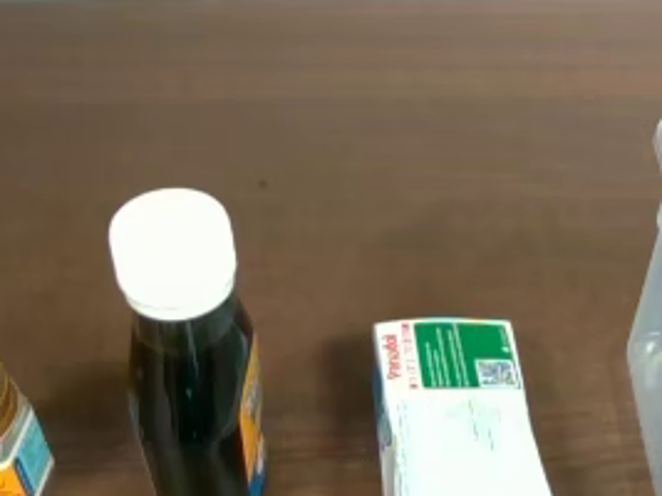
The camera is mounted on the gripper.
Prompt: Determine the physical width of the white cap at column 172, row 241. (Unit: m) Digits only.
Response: 0.029

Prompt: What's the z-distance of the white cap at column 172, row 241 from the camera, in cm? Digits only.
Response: 19.6

